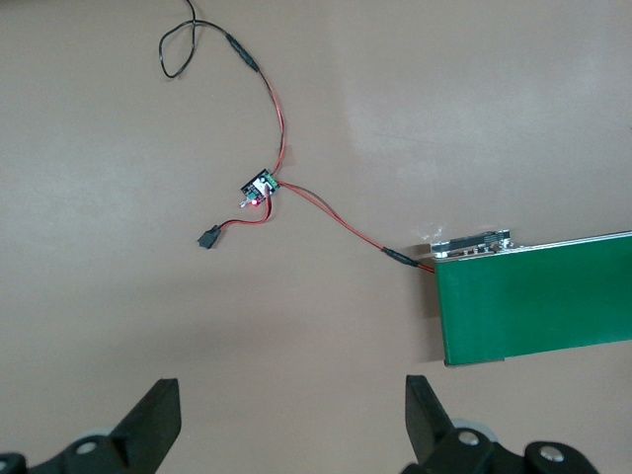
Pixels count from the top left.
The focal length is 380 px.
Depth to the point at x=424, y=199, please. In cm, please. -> I'd say 58.2 cm.
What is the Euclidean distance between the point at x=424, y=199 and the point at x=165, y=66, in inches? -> That's roughly 17.1 in.
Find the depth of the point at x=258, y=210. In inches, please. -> Close to 23.0 in.
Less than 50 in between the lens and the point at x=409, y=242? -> yes
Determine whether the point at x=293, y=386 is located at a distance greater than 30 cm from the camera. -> yes
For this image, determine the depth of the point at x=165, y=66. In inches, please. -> That's 22.1 in.
